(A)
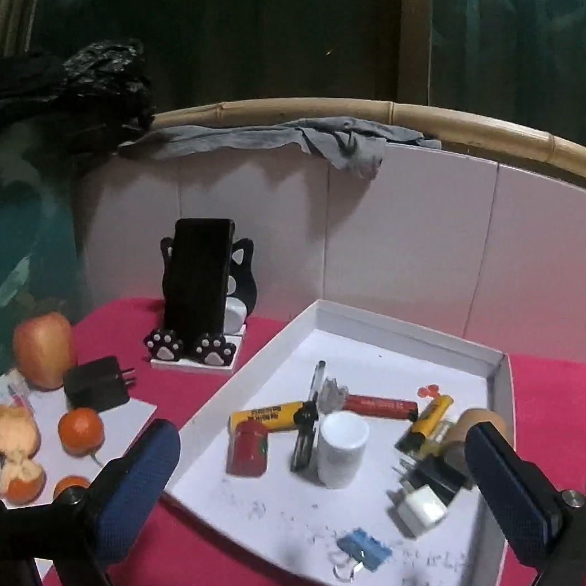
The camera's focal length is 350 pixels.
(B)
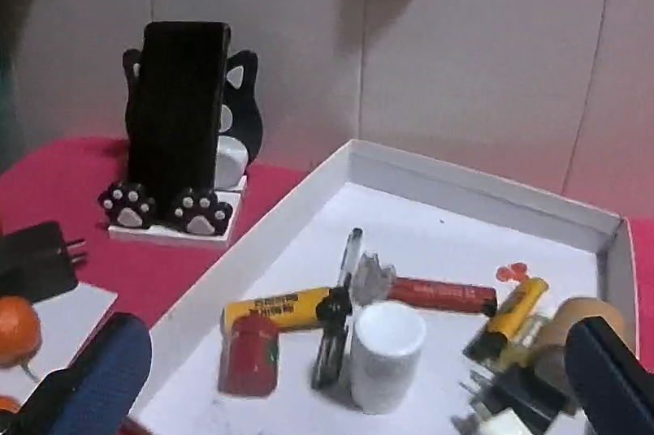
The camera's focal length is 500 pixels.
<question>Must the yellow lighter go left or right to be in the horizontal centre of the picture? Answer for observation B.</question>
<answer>Left.</answer>
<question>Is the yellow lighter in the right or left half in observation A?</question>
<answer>Right.</answer>
